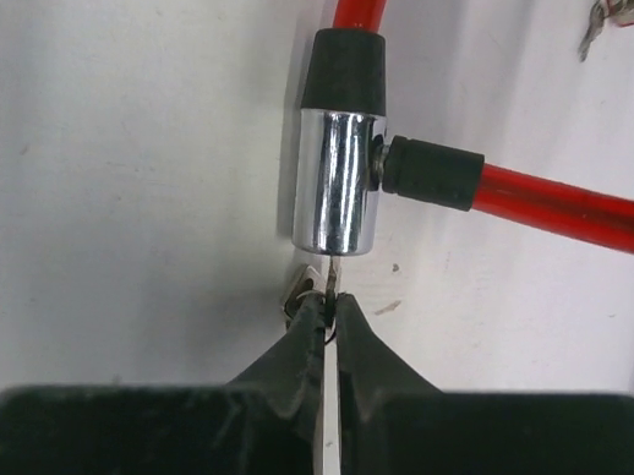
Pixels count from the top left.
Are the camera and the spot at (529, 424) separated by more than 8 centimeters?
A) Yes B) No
B
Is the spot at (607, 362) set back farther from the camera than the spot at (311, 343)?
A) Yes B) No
A
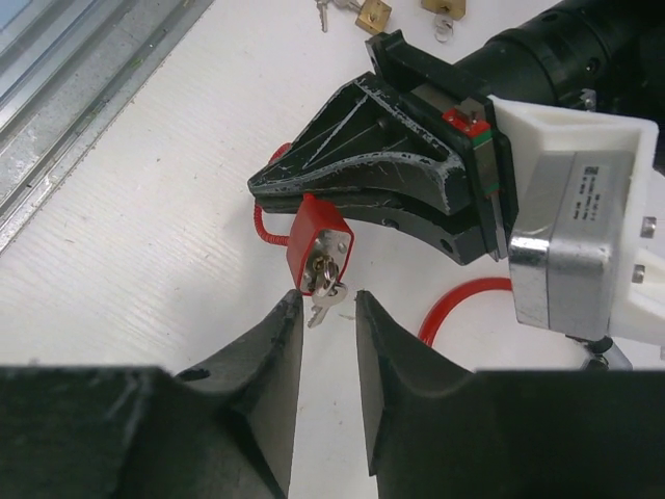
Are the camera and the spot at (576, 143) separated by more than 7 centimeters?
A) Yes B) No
A
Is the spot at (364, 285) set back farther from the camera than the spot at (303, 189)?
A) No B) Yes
B
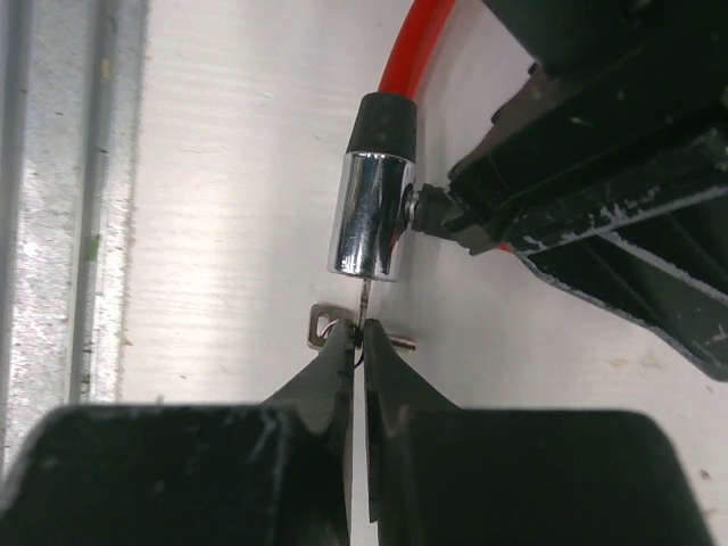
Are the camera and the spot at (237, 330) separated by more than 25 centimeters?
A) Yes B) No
B
